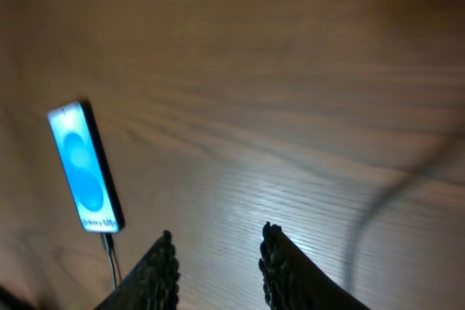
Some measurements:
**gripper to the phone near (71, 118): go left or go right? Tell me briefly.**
Left, judging by the image.

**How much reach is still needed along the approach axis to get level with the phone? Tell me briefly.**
Roughly 24.3 cm.

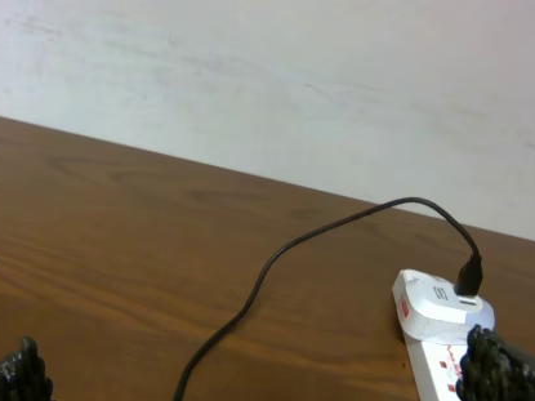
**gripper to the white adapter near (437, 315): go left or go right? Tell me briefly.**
Right, judging by the image.

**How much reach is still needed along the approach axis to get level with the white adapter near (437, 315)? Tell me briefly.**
Roughly 19.2 cm.

